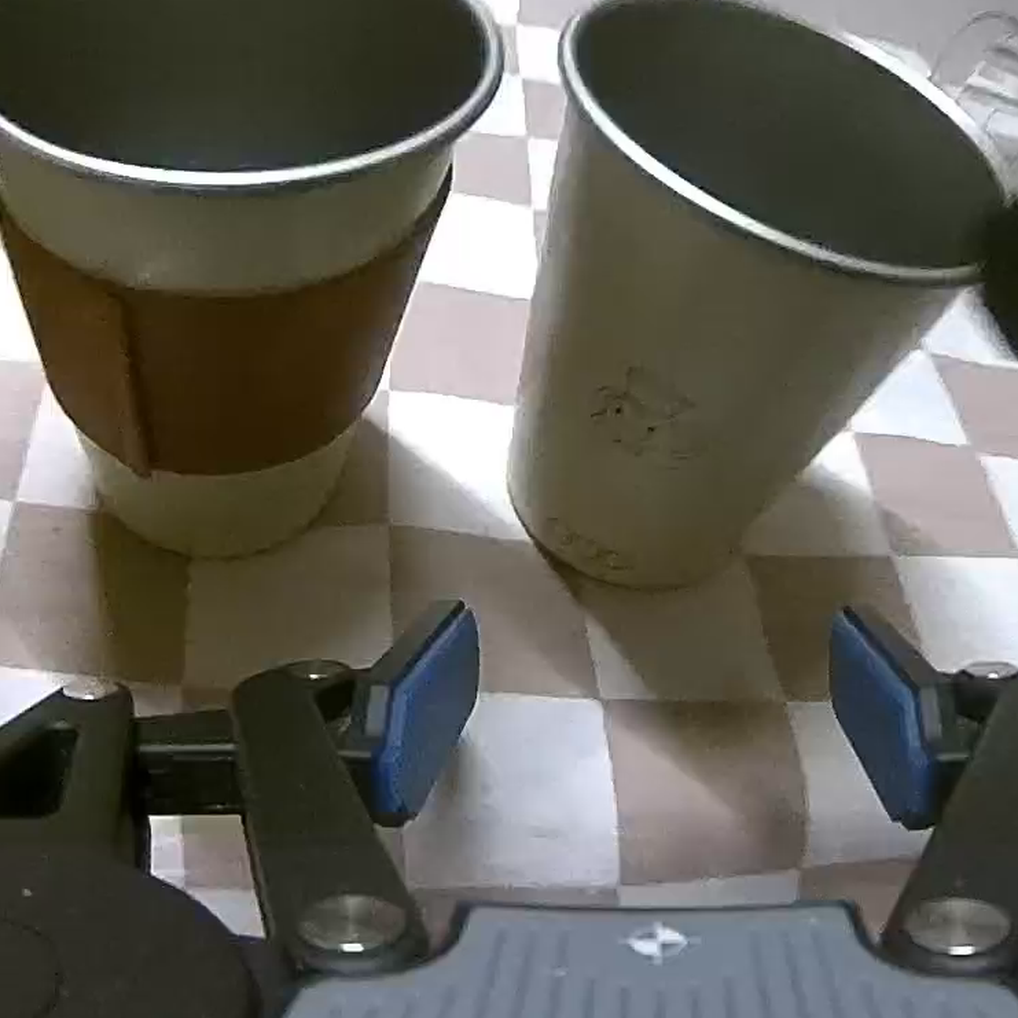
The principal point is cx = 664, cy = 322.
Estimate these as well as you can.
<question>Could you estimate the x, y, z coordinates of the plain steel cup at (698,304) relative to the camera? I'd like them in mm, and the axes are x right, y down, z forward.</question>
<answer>7, -12, 153</answer>
